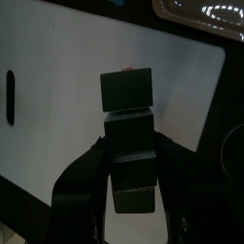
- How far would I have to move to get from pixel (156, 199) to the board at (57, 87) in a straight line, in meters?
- ~0.23 m
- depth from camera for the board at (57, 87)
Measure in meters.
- ~0.27 m
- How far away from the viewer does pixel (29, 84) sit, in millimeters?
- ~291 mm
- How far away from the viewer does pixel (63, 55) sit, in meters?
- ~0.26 m
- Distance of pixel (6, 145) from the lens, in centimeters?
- ~34 cm
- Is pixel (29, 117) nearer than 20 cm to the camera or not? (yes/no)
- no
